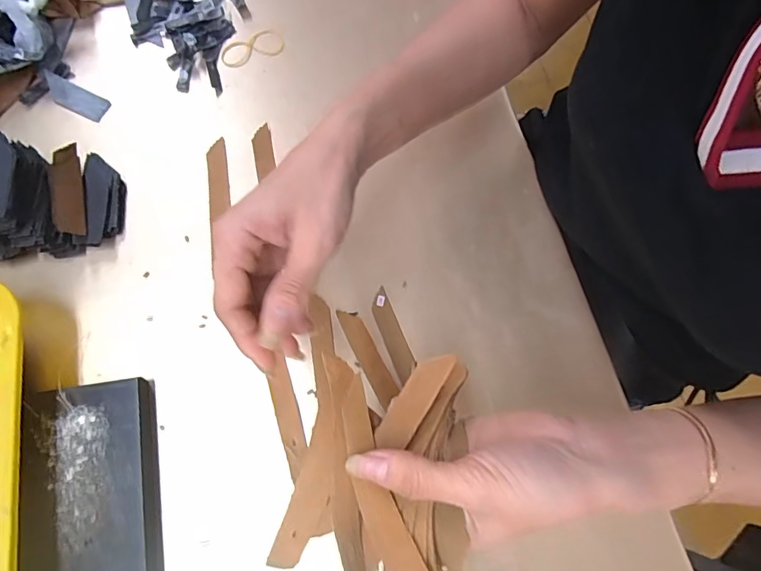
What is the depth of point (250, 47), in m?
0.423
